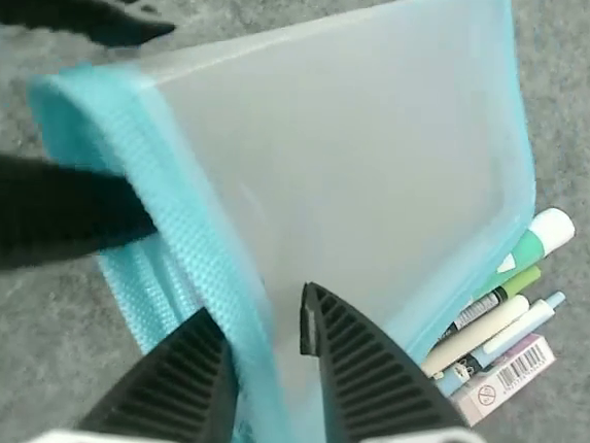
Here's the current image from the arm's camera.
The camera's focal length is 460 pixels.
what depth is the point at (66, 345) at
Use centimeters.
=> about 20.1 centimetres
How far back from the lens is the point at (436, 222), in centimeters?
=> about 22.4 centimetres
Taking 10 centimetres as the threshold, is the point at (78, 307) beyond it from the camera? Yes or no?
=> yes
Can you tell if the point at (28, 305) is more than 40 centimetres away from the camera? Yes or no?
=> no
